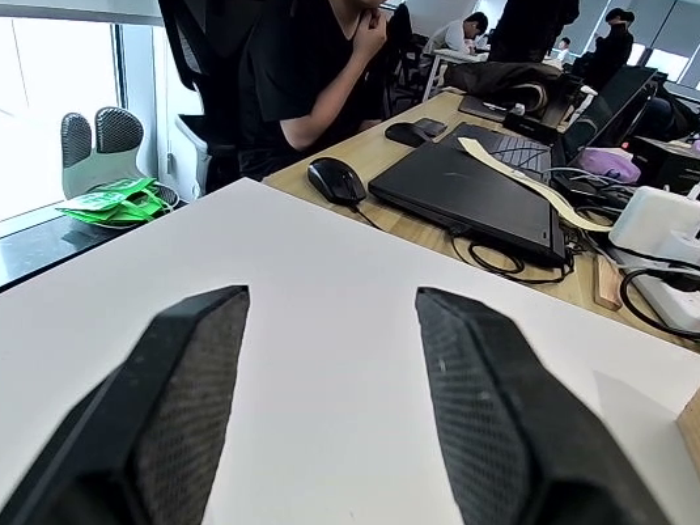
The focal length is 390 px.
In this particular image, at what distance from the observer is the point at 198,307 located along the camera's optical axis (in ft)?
0.25

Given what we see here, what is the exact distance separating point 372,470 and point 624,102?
1030 millimetres

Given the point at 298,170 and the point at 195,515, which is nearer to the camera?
the point at 195,515

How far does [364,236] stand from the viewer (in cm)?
47.9

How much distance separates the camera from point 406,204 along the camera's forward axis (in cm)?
57.5

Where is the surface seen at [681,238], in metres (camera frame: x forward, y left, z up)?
(0.506, -0.404, 0.027)

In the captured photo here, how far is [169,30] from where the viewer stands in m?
1.12

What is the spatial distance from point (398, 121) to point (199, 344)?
3.769 ft

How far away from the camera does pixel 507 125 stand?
1.35m

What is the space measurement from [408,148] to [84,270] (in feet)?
2.35

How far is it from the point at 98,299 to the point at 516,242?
47.5cm

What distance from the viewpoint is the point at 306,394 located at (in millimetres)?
261

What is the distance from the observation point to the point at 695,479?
271 millimetres

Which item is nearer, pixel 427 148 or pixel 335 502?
pixel 335 502

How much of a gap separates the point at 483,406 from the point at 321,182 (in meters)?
0.52

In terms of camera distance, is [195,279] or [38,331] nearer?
[38,331]

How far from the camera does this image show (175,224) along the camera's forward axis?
41.1 cm

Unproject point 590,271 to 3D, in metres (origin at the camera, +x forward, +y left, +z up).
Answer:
(0.544, -0.320, -0.013)

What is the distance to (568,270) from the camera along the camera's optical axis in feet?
1.75

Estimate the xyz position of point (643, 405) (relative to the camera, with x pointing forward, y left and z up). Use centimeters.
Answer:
(32.7, -23.8, -11.7)

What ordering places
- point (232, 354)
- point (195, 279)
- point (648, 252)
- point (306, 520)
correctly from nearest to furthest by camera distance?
point (232, 354) < point (306, 520) < point (195, 279) < point (648, 252)

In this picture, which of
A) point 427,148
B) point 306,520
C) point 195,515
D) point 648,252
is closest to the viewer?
point 195,515

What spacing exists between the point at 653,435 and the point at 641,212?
335 mm
